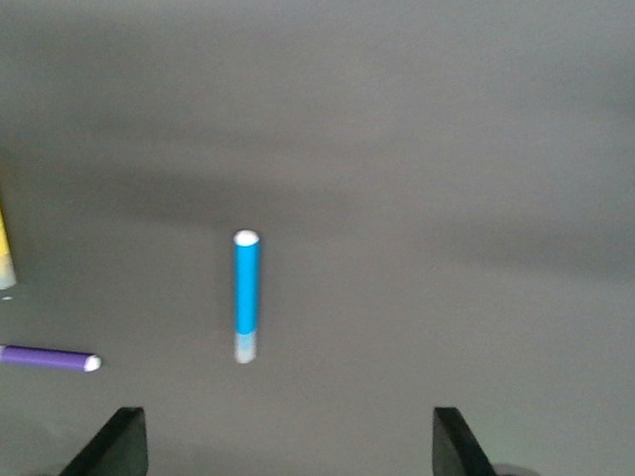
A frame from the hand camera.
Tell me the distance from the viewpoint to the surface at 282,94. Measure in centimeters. About 30.6 cm.
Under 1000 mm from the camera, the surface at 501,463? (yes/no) Yes.
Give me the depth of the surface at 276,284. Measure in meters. About 0.390 m.
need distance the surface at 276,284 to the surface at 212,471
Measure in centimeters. About 28.9 cm.
